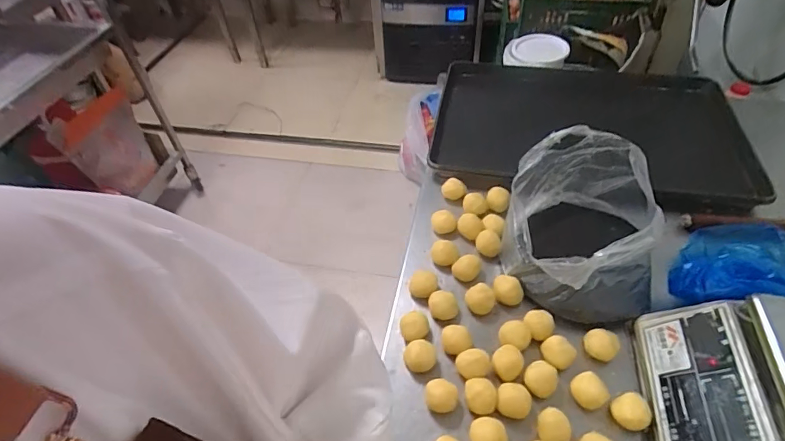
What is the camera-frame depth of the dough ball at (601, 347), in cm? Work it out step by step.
Edge pixels: (583, 345), (620, 345)
Physical size across the view ~ 5.1 cm
Size in pixels = 620 - 583 = 37 px
Focal length ~ 450 px
Depth = focal length * physical size / size in pixels = 450 * 5.1 / 37 = 62.0 cm
